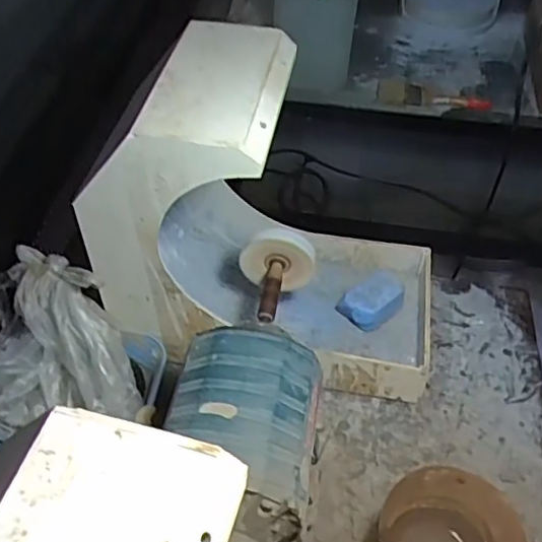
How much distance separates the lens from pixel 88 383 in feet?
2.088

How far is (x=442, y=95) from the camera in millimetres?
1112

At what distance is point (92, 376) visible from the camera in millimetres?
635

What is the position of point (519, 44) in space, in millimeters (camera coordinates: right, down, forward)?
(514, -470, 1294)

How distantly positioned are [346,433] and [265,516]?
0.230 meters

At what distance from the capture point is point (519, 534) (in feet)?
1.823

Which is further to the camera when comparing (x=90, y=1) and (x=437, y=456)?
(x=90, y=1)

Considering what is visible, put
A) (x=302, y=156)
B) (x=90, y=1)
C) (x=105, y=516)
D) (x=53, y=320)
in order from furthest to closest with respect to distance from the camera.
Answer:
(x=302, y=156) → (x=90, y=1) → (x=53, y=320) → (x=105, y=516)

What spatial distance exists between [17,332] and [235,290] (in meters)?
0.263

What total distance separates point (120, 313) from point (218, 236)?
0.190m

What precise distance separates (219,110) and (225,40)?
95 millimetres

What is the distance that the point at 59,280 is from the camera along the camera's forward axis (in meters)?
0.639

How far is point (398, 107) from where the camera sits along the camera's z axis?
1.092 metres

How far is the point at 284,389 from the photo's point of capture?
0.522m

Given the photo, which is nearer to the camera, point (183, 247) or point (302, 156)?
point (183, 247)

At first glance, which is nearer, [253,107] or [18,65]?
[253,107]

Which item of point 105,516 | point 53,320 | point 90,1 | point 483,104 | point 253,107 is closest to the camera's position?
point 105,516

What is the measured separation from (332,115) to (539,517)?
0.728 meters

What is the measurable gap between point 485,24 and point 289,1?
0.490 metres

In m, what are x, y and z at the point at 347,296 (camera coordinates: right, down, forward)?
(0.092, 0.031, 0.752)

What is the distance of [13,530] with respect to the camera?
296 millimetres

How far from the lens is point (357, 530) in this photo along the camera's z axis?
2.044ft

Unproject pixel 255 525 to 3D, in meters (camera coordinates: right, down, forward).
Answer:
(-0.012, 0.194, 0.475)
